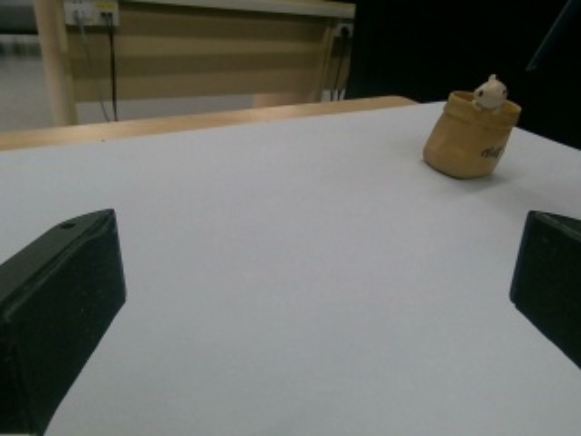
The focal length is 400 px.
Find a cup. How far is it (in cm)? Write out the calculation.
Position in the image: (471, 140)
Edges: (450, 175), (497, 81)
Span in the image = √((497 - 450)² + (175 - 81)²) = 105 px
Actual span ≈ 10.0 cm
Distance from the camera = focal length · actual span / span in the image = 400 · 10.0 / 105 = 38.1 cm
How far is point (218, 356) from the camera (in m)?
0.199
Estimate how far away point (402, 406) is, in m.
0.189
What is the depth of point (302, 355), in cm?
20.6
